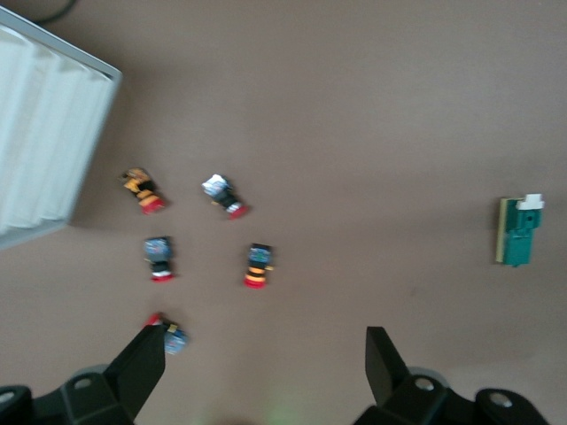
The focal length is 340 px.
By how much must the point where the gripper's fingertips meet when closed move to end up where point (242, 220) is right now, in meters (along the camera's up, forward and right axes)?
(0.056, 0.454, -0.069)

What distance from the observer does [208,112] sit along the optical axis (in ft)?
1.91

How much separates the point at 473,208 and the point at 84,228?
27.92 inches

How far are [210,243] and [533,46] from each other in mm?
659

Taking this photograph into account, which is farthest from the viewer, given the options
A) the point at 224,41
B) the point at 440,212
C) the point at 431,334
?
the point at 431,334

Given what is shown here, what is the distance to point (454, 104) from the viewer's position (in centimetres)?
59.7

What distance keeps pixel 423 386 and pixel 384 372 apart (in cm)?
2.0

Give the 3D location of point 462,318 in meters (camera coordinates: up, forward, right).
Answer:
(-0.201, 0.672, 0.348)

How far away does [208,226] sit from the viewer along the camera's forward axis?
0.62 meters

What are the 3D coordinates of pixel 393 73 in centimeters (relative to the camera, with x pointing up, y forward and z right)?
(24.3, 58.3, 18.4)

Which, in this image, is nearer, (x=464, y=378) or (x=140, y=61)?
(x=140, y=61)

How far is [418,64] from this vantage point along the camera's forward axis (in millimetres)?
582

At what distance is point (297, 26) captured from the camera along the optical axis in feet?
1.85

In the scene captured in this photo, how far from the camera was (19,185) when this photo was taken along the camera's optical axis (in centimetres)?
45.1

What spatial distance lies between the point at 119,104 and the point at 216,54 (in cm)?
18.4

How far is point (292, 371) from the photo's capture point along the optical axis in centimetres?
67.8

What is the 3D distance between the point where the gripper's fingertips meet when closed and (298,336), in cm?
52.9

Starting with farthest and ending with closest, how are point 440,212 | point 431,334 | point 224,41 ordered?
1. point 431,334
2. point 440,212
3. point 224,41

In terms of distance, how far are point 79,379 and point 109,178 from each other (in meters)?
0.56

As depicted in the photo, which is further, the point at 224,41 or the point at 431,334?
the point at 431,334

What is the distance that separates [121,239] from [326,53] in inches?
19.02

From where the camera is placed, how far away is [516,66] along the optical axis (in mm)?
590

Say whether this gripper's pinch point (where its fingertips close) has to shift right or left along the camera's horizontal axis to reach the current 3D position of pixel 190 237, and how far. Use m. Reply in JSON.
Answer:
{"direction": "left", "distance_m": 0.164}

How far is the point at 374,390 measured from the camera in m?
0.13

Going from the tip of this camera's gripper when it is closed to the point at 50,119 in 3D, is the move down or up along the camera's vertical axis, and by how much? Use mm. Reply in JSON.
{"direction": "up", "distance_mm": 192}

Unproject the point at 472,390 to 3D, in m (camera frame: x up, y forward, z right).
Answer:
(-0.359, 0.703, 0.385)
